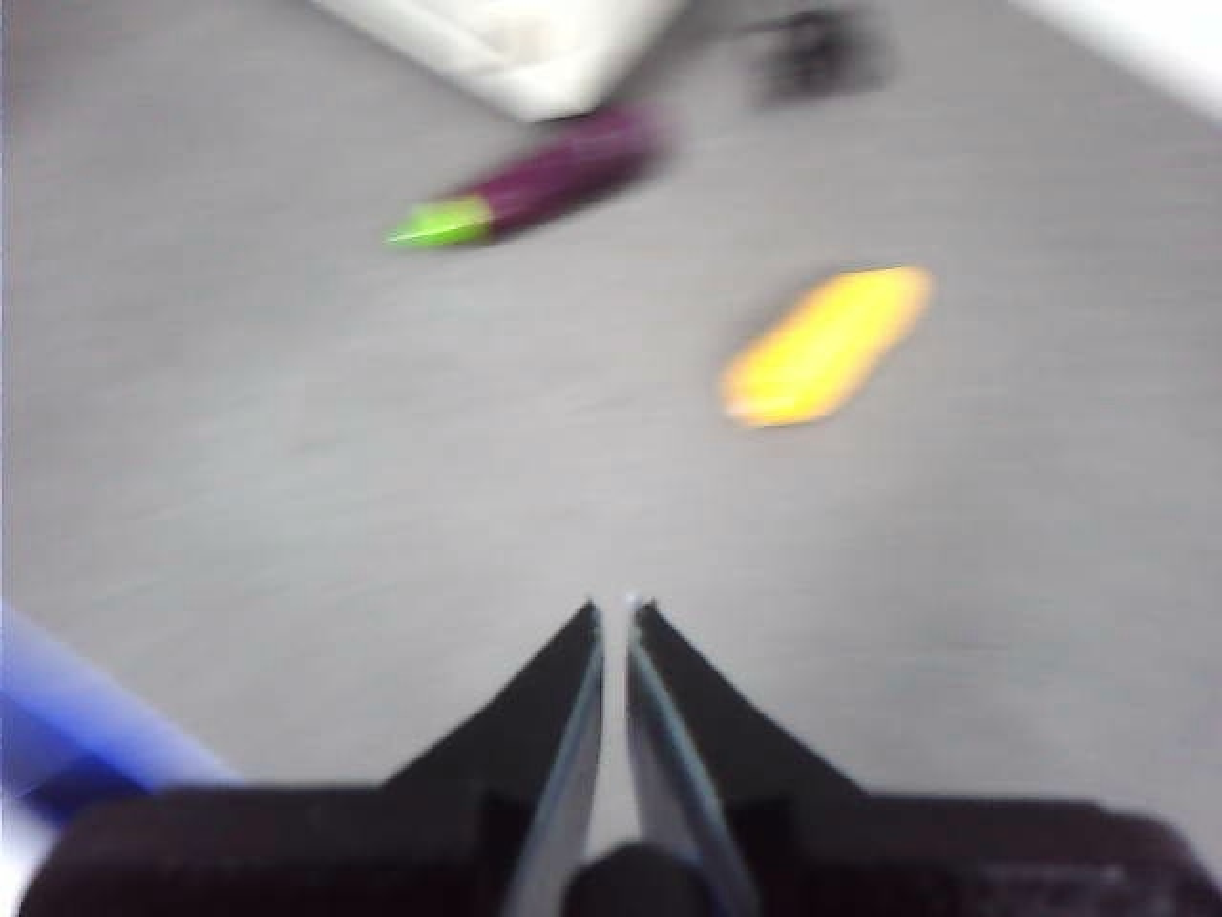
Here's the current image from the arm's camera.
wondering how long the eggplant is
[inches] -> 6.1
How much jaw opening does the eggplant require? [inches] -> 1.5
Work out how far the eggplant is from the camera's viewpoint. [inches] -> 19.5
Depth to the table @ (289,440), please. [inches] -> 17.2
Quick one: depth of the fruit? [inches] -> 18.8
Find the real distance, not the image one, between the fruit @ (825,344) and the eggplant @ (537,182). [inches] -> 7.4
